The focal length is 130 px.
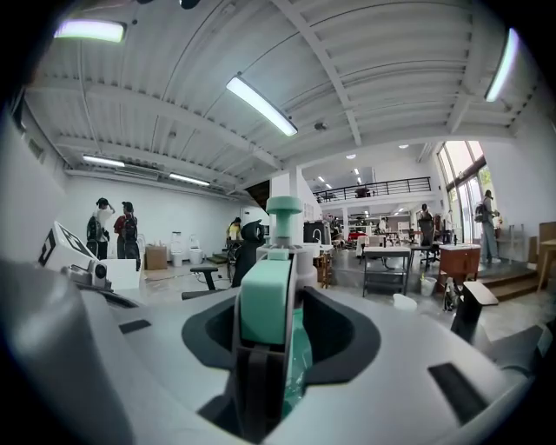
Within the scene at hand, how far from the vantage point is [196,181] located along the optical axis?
132.64 inches

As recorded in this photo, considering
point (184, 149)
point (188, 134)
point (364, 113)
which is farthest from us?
point (184, 149)

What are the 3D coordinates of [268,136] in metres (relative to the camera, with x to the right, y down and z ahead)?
(-0.225, -1.688, 2.300)

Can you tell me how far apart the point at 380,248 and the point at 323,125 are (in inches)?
83.26

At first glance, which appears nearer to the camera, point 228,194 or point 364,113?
point 364,113

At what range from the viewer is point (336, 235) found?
5221 millimetres

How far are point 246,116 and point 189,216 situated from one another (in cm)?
386.3

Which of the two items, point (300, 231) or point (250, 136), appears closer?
point (250, 136)

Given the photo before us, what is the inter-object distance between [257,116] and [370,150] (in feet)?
7.27

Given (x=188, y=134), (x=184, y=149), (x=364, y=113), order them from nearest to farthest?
(x=364, y=113) → (x=188, y=134) → (x=184, y=149)

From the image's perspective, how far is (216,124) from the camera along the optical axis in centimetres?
186.6

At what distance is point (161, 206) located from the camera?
3407 millimetres

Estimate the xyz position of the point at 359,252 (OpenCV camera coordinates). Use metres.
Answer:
(1.895, 0.721, 2.808)

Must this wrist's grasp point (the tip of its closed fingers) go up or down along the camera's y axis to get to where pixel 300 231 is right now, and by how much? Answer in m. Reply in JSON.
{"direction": "down", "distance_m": 0.163}

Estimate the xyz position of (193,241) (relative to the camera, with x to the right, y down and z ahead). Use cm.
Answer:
(-309.6, 68.3, 420.6)

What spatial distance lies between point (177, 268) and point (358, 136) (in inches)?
211.95

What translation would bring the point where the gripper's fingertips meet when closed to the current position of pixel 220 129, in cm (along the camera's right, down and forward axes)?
(-104.9, -171.4, 183.2)

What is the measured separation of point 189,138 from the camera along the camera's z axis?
2.10 meters

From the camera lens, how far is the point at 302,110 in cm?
167.1

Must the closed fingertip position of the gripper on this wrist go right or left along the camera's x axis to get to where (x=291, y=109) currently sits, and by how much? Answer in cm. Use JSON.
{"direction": "right", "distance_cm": 19.2}

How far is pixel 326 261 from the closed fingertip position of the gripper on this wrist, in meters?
2.28

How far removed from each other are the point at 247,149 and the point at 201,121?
3.366ft

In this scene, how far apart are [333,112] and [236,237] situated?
12.977ft

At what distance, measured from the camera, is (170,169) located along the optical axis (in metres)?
3.10

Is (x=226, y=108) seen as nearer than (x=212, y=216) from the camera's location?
Yes

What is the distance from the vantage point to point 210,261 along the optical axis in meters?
4.35

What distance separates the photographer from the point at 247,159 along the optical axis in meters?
3.09
